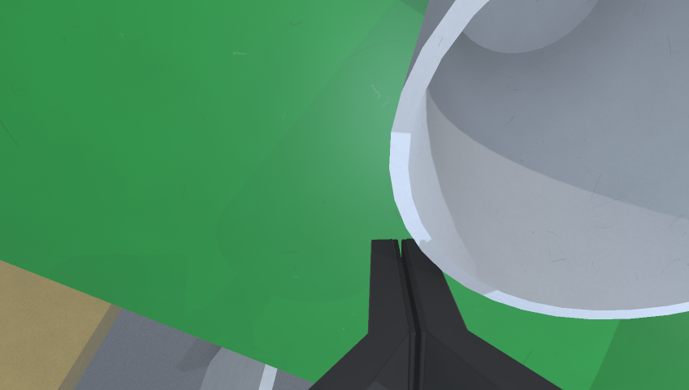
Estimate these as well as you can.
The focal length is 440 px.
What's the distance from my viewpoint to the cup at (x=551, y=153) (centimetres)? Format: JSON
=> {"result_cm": 11.9}
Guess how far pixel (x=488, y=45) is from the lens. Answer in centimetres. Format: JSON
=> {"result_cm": 15.4}
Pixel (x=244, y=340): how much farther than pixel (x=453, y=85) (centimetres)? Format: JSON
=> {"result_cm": 18.8}
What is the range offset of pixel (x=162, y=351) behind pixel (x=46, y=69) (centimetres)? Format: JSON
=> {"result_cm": 165.2}
